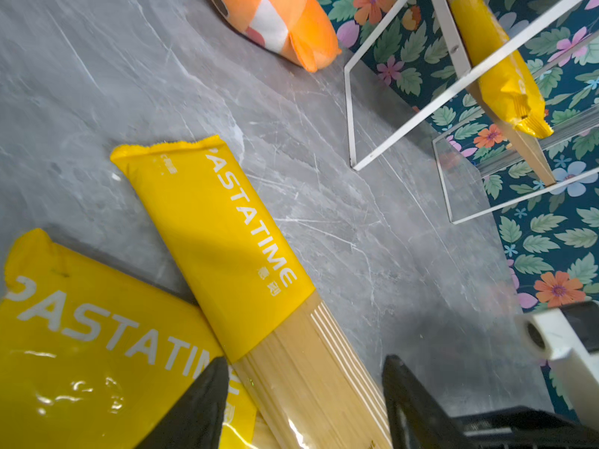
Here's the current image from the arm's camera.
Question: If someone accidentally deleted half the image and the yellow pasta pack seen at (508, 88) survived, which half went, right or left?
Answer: left

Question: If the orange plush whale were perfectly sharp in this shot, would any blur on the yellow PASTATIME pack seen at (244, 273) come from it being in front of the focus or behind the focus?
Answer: in front of the focus

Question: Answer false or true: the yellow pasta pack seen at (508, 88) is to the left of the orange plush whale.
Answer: false

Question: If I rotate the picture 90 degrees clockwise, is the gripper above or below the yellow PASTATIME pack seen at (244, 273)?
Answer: below

